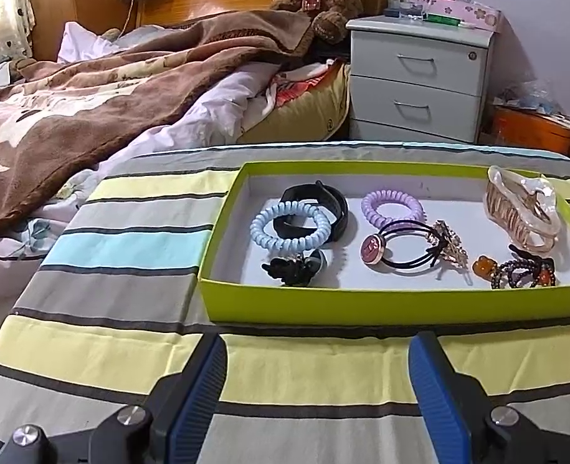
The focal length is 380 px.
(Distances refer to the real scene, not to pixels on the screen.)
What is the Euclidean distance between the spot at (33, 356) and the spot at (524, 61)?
about 60.6 in
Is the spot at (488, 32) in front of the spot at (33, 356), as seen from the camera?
no
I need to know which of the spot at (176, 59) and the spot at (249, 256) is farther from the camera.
the spot at (176, 59)
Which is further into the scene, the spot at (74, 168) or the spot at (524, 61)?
the spot at (524, 61)
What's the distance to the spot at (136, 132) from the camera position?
about 25.6 in
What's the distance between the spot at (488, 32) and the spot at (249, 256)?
about 44.4 in
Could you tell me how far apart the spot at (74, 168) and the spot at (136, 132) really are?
about 6.0 in
